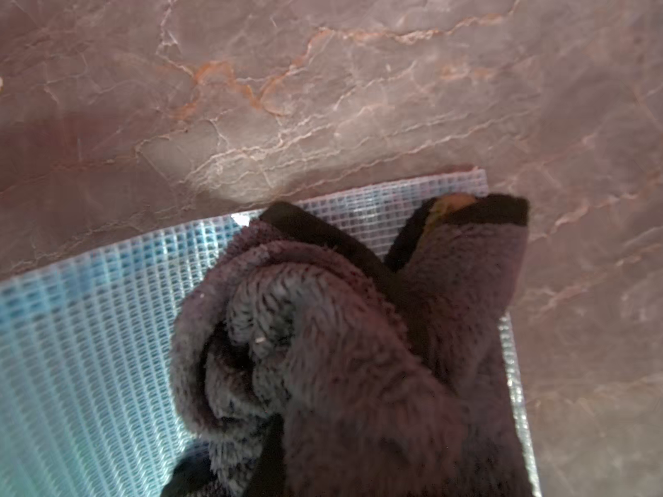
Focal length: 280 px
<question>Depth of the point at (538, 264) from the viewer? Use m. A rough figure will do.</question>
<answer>0.10m</answer>
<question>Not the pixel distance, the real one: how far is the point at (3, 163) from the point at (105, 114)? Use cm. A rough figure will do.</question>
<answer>5cm</answer>
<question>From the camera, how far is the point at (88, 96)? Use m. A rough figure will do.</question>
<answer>0.12m</answer>
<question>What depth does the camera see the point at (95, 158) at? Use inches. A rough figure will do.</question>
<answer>5in</answer>
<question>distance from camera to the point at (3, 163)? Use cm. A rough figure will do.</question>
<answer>12cm</answer>
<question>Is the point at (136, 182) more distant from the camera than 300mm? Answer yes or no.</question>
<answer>no</answer>
